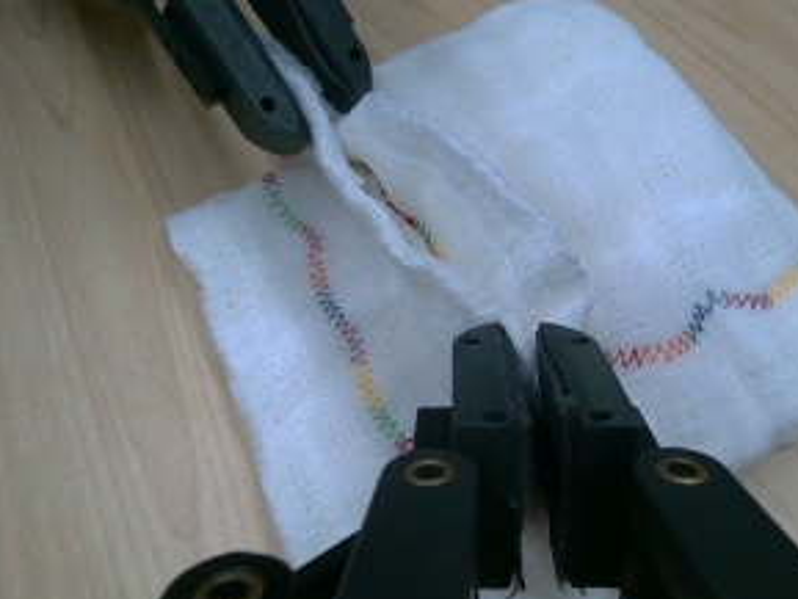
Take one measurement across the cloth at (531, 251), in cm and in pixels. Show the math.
Real size ≈ 14.0 cm
Edges: (209, 322), (786, 196)
Size in the image = √((786 − 209)² + (322 − 196)²) = 591 px
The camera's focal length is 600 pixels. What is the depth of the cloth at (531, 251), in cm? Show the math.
Distance from the camera = focal length × real size ÷ size in the image = 600 × 14.0 ÷ 591 = 14.2 cm
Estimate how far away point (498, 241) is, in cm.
12.3
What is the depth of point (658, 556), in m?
0.061
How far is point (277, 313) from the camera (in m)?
0.148
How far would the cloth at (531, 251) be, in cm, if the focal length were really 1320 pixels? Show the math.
Distance from the camera = focal length × real size ÷ size in the image = 1320 × 14.0 ÷ 591 = 31.3 cm
